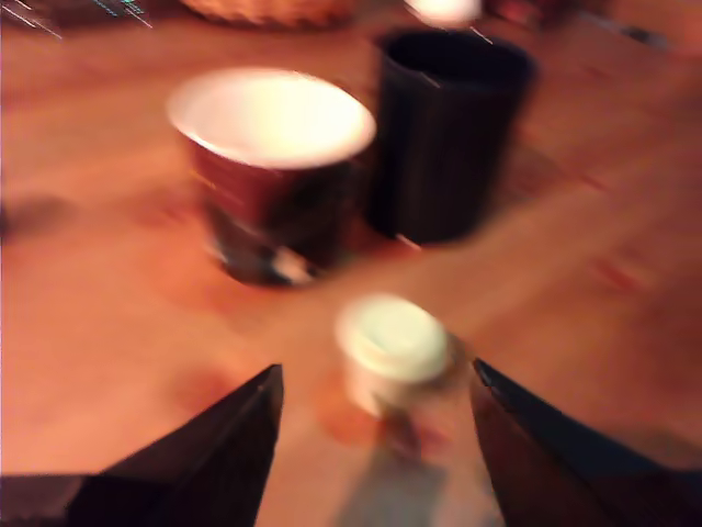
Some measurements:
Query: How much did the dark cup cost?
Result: The photo can't show its price.
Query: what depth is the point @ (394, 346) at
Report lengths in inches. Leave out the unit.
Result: 6.9
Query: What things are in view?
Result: A white-rimmed paper-style cup, a dark cylindrical cup, a small container with a pale top, part of a woven basket and dark gripper fingers, with a few unclear items at the back of a wooden surface.
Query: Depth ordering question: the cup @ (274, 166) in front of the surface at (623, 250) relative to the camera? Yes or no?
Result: yes
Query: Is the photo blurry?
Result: Yes, it's quite blurry.
